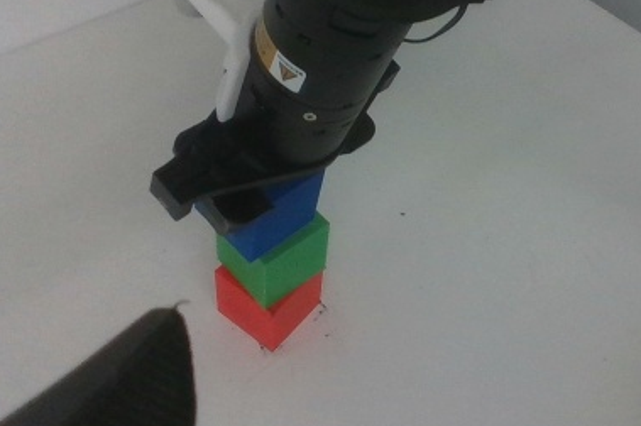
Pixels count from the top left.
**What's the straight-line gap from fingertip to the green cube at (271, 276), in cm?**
33.9

